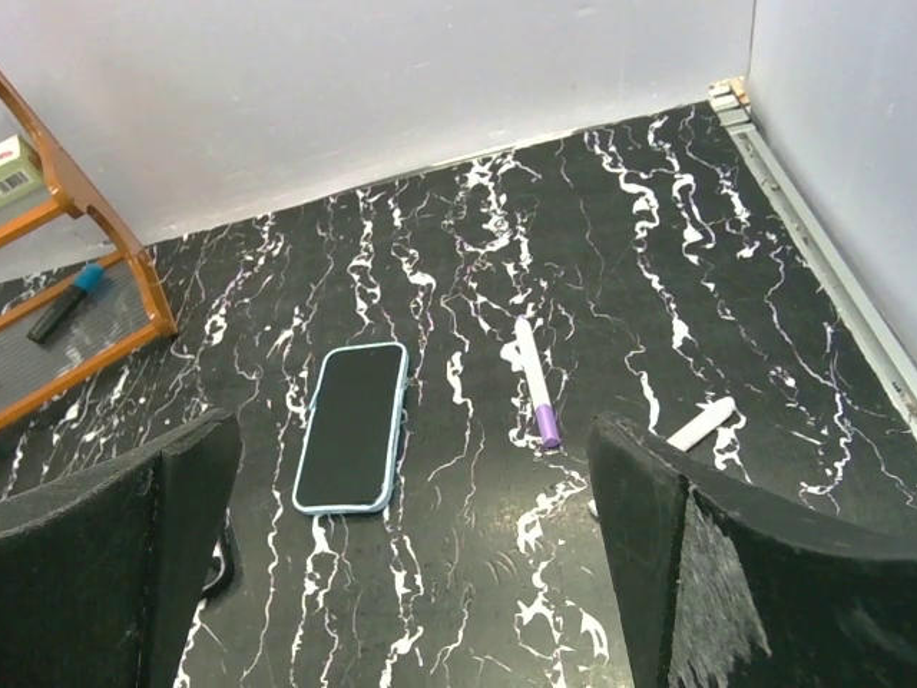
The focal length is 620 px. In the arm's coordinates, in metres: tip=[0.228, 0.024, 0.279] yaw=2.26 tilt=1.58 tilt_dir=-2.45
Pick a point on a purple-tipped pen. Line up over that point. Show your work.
Purple-tipped pen: at (533, 384)
Where the gripper would land: (562, 684)
Error right in the image ≈ 0.006 m (measured parallel to the ground, though from here the point appears left of the landing spot)
Error up in the image ≈ 0.205 m
Image right, in the arm's axes = (cos(yaw), sin(yaw)) = (cos(2.26), sin(2.26)) = (-0.636, 0.772)
Image up, in the arm's axes = (-sin(yaw), cos(yaw)) = (-0.772, -0.636)
Move = error right × image right + error up × image up = 0.006 × (-0.636, 0.772) + 0.205 × (-0.772, -0.636) = (-0.162, -0.126) m
New position = tip + move = (0.228, 0.024) + (-0.162, -0.126) = (0.066, -0.102) m
Distance to move = √((-0.162)² + (-0.126)²) = 0.205 m
Lined up already (within 0.02 m)? 0.205 ≥ 0.02, so no
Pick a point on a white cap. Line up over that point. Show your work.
White cap: at (702, 424)
Where the gripper would land: (562, 684)
Error right in the image ≈ 0.116 m
Error up in the image ≈ 0.148 m
Image right, in the arm's axes = (cos(yaw), sin(yaw)) = (cos(2.26), sin(2.26)) = (-0.636, 0.772)
Image up, in the arm's axes = (-sin(yaw), cos(yaw)) = (-0.772, -0.636)
Move = error right × image right + error up × image up = 0.116 × (-0.636, 0.772) + 0.148 × (-0.772, -0.636) = (-0.188, -0.005) m
New position = tip + move = (0.228, 0.024) + (-0.188, -0.005) = (0.040, 0.019) m
Distance to move = √((-0.188)² + (-0.005)²) = 0.188 m
Lined up already (within 0.02 m)? 0.188 ≥ 0.02, so no
